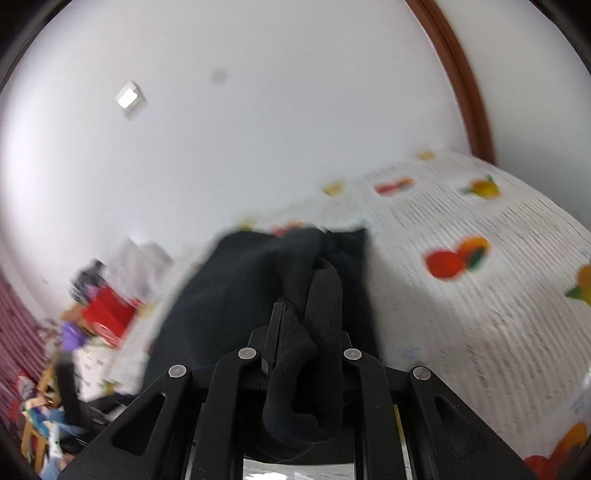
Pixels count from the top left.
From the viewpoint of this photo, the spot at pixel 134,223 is 63.5 centimetres away.
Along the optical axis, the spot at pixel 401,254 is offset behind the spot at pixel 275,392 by 18.0 centimetres.
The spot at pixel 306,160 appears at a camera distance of 50.6 centimetres.
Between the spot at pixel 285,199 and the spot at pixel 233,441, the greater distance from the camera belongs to the spot at pixel 285,199.
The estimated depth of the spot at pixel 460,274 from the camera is 17.7 centimetres.
